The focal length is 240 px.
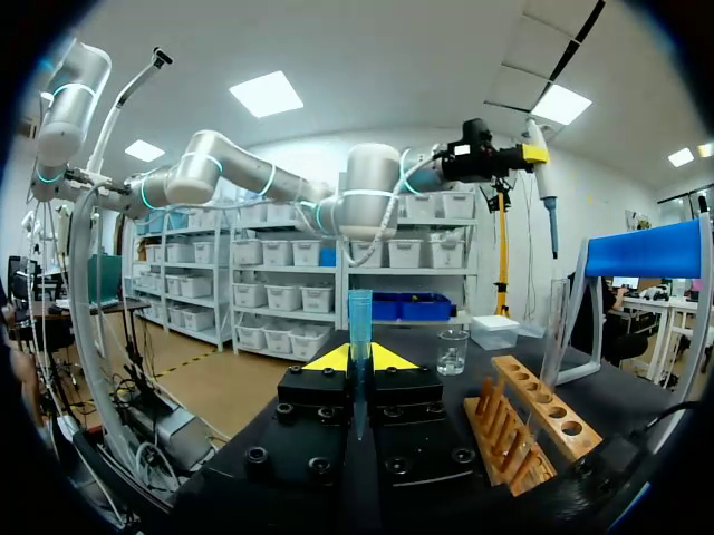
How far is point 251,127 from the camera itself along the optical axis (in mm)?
2361

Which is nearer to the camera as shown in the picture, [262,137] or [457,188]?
[457,188]

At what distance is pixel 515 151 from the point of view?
26.7 cm

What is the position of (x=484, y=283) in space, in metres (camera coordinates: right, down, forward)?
(1.311, 0.240, 2.262)

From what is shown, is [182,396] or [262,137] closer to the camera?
[182,396]

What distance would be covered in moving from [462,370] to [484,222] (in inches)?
89.05

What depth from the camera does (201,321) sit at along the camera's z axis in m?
2.350

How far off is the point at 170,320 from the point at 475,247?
3.960m

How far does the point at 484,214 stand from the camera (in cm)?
227.3

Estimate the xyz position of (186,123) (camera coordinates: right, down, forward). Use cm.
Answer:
(-216.2, -171.0, 192.6)

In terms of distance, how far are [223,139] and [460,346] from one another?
28.45 inches

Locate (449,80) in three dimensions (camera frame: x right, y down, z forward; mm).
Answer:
(796, -1644, 1568)

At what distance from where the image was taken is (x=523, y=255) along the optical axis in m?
2.203

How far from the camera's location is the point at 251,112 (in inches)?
77.72

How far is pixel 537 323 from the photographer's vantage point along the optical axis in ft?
6.961

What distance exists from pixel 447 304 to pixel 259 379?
1.685 meters

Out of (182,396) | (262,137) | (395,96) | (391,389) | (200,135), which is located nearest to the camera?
(391,389)

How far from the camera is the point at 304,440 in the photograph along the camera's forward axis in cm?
5.7

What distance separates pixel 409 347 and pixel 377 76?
85.11 inches

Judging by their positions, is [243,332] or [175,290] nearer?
[243,332]

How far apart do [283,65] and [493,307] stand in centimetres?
313.9

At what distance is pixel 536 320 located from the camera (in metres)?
2.128

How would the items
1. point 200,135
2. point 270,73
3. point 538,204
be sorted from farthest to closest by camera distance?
1. point 538,204
2. point 270,73
3. point 200,135
